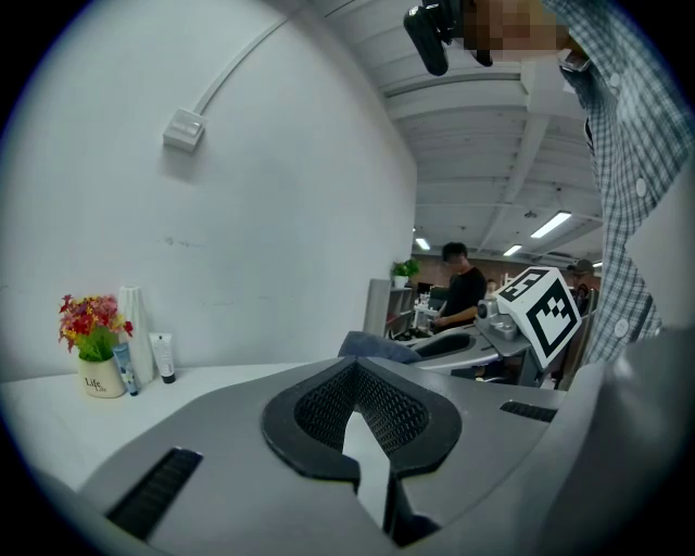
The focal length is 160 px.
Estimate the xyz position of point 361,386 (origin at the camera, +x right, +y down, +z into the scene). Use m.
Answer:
(0.007, 0.069, 0.094)

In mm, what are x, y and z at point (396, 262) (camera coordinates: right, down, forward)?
(425, -144, 1480)

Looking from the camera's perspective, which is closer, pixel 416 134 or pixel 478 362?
pixel 478 362

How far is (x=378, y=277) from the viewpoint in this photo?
1.19 meters

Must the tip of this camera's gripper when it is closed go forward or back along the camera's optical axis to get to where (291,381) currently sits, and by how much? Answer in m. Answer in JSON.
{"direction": "back", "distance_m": 0.034}

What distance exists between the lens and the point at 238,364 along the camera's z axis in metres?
0.43

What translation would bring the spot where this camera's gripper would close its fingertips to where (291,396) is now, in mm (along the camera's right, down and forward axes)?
(-35, 0, -47)

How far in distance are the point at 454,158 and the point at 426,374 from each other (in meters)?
2.47

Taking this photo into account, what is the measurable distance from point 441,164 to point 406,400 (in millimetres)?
2563

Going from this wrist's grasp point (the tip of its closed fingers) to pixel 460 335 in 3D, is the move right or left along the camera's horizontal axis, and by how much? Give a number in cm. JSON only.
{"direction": "right", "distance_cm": 13.3}

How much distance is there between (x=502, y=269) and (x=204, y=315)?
19.020 feet

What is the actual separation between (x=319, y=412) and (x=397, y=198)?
156.9cm

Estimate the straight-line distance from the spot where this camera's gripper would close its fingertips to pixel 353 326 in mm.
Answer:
904

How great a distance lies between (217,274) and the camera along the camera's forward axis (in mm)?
374

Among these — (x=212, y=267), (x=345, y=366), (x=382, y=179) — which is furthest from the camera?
(x=382, y=179)

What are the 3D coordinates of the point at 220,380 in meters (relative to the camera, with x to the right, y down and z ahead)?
(-0.316, 0.251, 0.302)

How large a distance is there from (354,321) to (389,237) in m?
0.72

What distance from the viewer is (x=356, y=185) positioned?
83.5cm

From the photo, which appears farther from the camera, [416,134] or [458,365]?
[416,134]

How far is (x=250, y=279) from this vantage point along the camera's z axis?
1.490 feet

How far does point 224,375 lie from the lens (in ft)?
1.06

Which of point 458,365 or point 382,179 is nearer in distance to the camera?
point 458,365

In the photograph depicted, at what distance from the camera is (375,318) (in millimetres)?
1043

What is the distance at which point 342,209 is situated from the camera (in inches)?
30.11

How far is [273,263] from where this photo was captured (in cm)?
51.3

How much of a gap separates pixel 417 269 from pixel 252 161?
1.27m

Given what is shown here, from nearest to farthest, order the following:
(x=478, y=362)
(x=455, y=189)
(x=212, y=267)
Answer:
(x=478, y=362)
(x=212, y=267)
(x=455, y=189)
